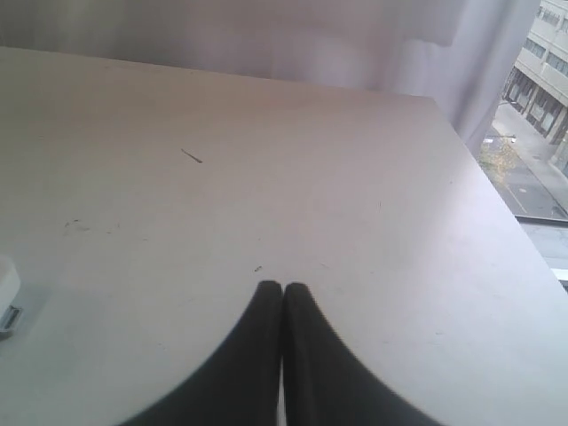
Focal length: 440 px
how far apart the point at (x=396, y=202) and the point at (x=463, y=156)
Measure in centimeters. about 14.7 centimeters
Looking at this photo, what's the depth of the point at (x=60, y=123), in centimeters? about 49.3 centimeters
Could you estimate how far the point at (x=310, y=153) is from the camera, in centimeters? about 49.4 centimeters
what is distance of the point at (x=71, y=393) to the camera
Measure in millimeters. about 248 millimeters
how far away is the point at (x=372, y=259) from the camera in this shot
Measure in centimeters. about 36.1 centimeters
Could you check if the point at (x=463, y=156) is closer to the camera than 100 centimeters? yes
